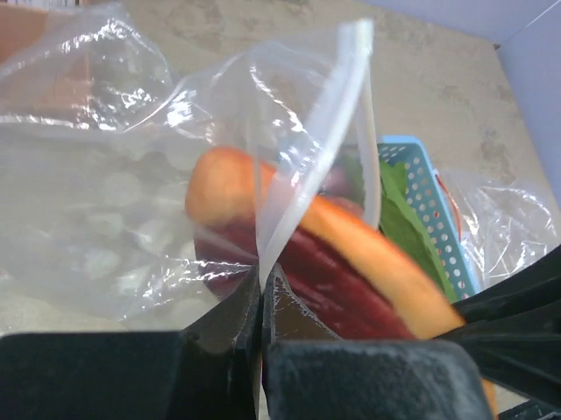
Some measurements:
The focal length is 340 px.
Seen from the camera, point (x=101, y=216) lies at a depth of 0.29 m.
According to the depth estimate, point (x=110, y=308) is 0.29 m from the camera.
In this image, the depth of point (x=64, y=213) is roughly 0.29 m.
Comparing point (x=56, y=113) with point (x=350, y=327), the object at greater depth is point (x=56, y=113).
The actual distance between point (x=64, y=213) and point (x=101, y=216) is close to 0.03 m.
